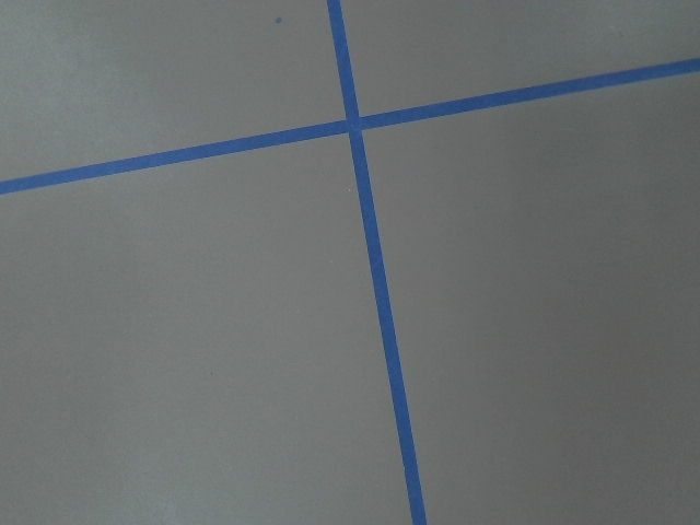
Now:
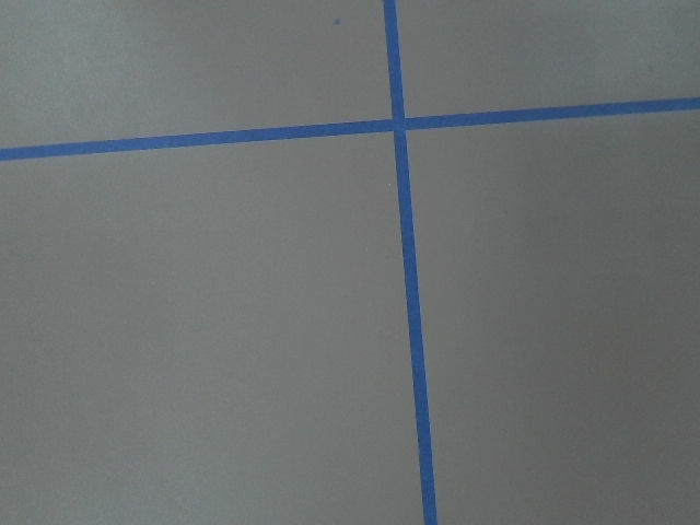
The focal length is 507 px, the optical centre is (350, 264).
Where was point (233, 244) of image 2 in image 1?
[192, 268]
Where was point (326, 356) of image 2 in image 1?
[299, 376]
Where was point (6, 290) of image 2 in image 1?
out of view
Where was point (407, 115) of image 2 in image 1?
[361, 114]
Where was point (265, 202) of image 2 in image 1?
[221, 221]
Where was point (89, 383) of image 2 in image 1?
[61, 423]
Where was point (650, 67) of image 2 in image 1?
[621, 34]
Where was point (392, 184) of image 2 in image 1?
[352, 189]
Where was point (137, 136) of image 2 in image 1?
[82, 164]
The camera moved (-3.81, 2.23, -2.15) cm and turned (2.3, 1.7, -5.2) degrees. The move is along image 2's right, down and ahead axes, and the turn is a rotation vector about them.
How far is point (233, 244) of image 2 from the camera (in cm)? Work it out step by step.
In image 1: (192, 268)
Lens distortion: small
Corrected for the turn = (192, 268) rotated by (-2.3, -1.7, 5.2) degrees = (175, 273)
Shift in x = 175 − 233 = -58 px
Pixels from centre = 175 − 350 = -175 px
Depth = (focal length × move right − pixels from centre × move ahead) / shift = (507 × (-3.81) − (-175) × (-2.15)) / (-58) = (-1931.67 − 376.25) / (-58) = -2307.92 / (-58) = 39.8 cm
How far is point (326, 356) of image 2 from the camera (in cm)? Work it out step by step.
In image 1: (299, 376)
Lens distortion: small
Corrected for the turn = (299, 376) rotated by (-2.3, -1.7, 5.2) degrees = (272, 392)
Shift in x = 272 − 326 = -54 px
Pixels from centre = 272 − 350 = -78 px
Depth = (focal length × move right − pixels from centre × move ahead) / shift = (507 × (-3.81) − (-78) × (-2.15)) / (-54) = (-1931.67 − 167.7) / (-54) = -2099.37 / (-54) = 38.9 cm
